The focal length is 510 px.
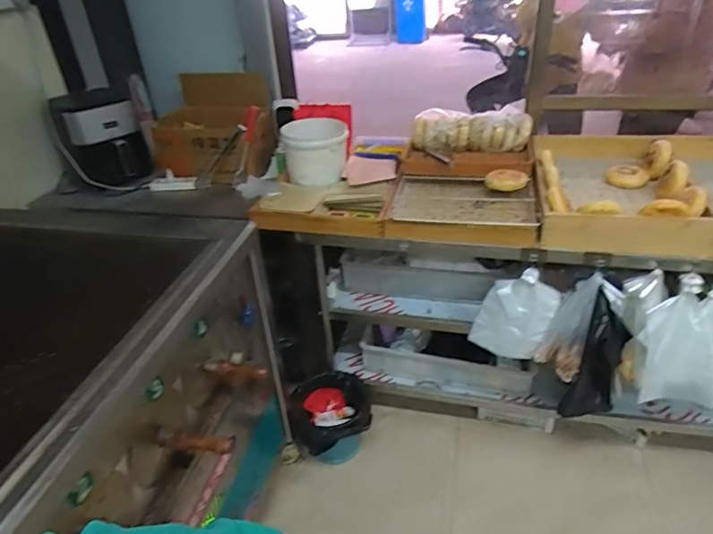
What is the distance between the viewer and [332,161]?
5.446ft

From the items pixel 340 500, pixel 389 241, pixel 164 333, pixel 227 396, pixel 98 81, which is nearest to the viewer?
pixel 164 333

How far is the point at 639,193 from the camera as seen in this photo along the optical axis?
1.596 metres

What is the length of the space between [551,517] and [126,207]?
1819 mm

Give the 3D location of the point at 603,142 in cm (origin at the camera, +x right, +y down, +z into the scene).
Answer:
(87.0, -44.1, 178.3)

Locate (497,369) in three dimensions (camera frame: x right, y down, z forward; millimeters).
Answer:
(492, 358, 1764)

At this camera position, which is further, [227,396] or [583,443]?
[583,443]

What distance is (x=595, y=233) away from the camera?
4.348 feet

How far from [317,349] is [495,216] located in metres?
0.823

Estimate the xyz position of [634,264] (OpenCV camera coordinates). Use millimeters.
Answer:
(742, -6, 1348)

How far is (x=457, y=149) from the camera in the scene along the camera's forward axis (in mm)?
1777

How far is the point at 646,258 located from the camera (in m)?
1.330

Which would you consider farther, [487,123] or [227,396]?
[487,123]

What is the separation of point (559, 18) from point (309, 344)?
4.692ft

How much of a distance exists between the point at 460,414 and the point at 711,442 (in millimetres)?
849

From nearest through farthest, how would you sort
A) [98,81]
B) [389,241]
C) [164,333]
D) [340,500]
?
[164,333], [389,241], [340,500], [98,81]

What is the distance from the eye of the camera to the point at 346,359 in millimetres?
1955

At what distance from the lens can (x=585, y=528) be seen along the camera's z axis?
1520mm

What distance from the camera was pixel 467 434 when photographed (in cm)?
184.9

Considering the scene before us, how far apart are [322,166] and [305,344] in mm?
694

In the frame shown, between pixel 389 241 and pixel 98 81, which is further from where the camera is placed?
pixel 98 81

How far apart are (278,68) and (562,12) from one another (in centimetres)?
98.6

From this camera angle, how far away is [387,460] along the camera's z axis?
5.789ft
